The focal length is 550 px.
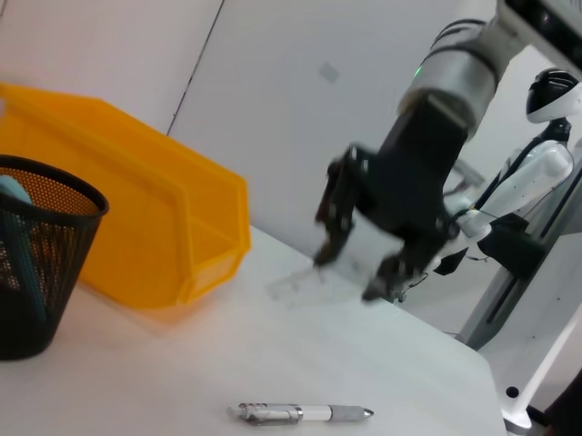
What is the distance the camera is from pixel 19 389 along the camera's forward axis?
33.1cm

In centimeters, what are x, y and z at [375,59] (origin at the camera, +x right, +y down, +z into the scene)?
(13.2, -23.7, 81.7)

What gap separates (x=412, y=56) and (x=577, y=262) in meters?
1.492

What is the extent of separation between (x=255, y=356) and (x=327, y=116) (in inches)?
18.10

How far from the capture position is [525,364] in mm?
2075

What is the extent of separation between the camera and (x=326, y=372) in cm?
53.0

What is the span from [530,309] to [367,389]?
1.722 metres

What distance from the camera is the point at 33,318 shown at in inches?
13.68

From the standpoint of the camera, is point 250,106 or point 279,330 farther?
point 250,106

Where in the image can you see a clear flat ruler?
[299, 282]

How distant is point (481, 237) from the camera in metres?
2.026

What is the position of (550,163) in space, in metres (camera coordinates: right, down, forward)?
(0.875, -0.190, 1.846)

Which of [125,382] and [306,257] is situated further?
[306,257]

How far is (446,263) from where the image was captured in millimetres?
2164

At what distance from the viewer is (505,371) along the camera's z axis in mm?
2110

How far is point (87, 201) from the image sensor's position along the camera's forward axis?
38.5cm

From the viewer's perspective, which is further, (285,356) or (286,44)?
(286,44)

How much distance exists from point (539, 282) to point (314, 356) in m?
1.724
